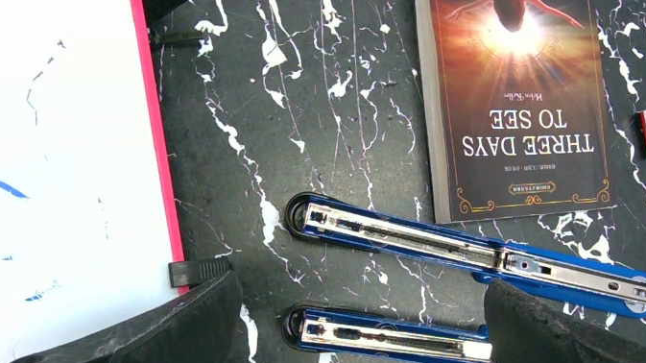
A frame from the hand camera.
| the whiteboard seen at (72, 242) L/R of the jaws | left |
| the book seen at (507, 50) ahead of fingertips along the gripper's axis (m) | 0.21 |
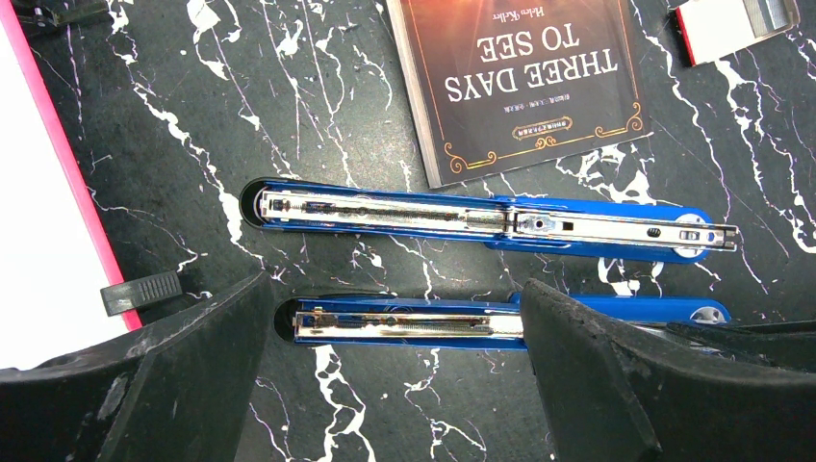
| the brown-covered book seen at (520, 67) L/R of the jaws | right |
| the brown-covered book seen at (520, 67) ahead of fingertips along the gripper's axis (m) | 0.14 |
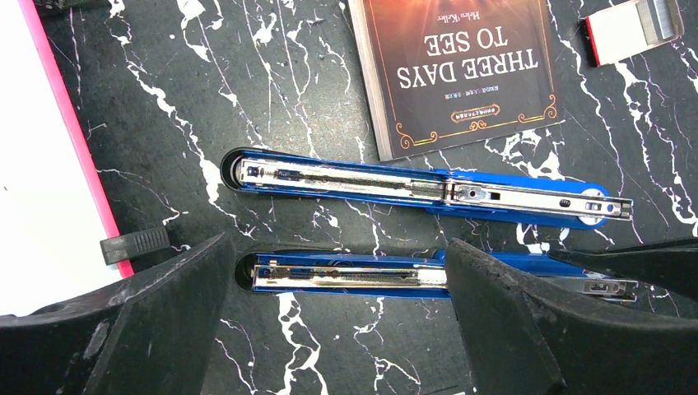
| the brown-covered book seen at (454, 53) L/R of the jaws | right |
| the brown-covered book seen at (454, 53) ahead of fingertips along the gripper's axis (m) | 0.15 |
